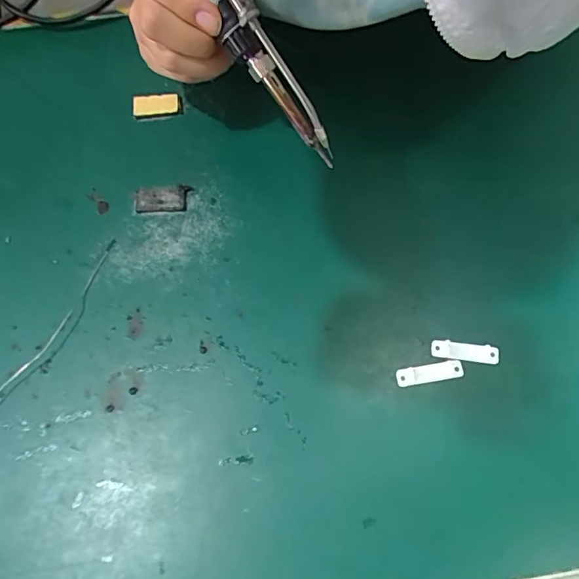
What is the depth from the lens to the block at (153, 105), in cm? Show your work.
Opposite edges: (132, 107), (180, 103)
Actual size across the view ≈ 3.3 cm
Size in the image = √((180 - 132)² + (107 - 103)²) = 48 px
Focal length ≈ 470 px
Distance = focal length · actual size / size in the image = 470 · 3.3 / 48 = 32.3 cm
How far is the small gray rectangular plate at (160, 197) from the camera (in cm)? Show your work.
Opposite edges: (135, 193), (193, 190)
Actual size across the view ≈ 3.6 cm
Size in the image = √((193 - 135)² + (193 - 190)²) = 58 px
Distance = focal length · actual size / size in the image = 470 · 3.6 / 58 = 29.2 cm
